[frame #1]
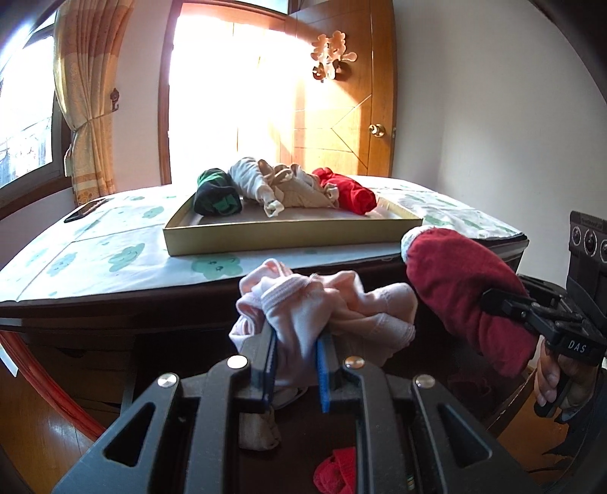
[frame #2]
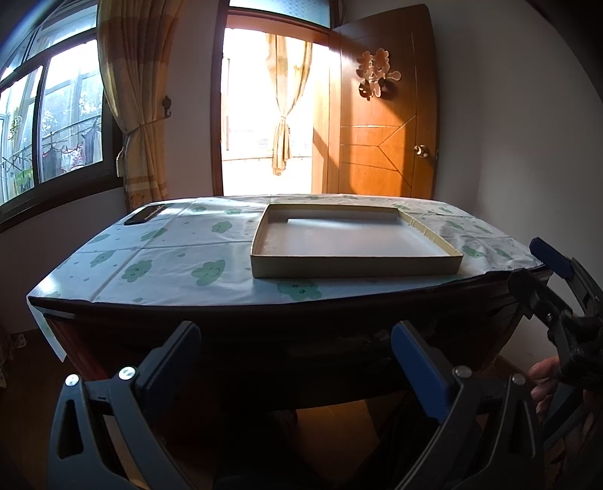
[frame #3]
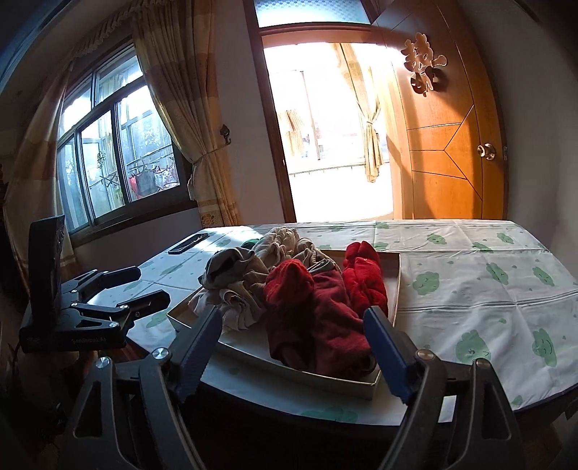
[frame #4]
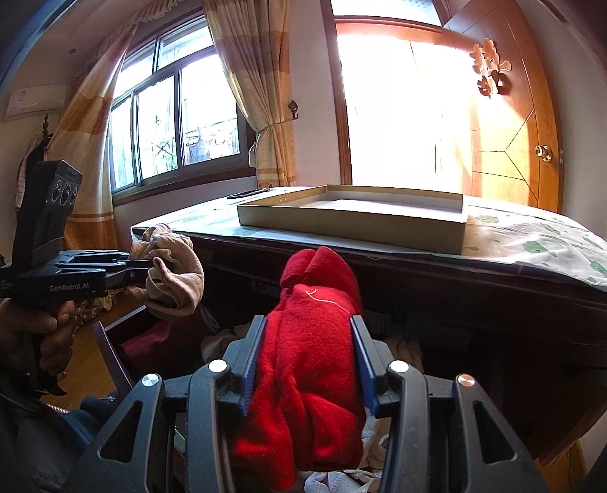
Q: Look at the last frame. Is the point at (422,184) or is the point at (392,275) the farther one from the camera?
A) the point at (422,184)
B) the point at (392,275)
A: A)
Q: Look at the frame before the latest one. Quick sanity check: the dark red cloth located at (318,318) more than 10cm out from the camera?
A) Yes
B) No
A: A)
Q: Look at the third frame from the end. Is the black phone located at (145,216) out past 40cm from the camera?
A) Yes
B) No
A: A)
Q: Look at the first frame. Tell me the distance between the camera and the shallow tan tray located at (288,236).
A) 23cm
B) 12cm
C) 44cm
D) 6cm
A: A)
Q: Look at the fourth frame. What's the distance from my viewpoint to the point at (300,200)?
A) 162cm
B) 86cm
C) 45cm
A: C)
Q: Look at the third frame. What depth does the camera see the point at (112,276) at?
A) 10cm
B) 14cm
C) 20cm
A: C)
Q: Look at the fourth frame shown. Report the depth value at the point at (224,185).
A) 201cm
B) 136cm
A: B)
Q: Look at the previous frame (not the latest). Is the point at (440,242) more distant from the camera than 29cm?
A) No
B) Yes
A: B)
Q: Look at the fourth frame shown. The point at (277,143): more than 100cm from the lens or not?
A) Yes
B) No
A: A)
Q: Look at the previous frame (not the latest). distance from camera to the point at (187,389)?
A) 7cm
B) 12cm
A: A)
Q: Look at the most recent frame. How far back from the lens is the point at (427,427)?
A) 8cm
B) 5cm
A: B)
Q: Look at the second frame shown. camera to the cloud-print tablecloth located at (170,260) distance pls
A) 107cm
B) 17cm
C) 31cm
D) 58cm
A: C)
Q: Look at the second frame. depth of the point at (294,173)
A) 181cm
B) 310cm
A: B)
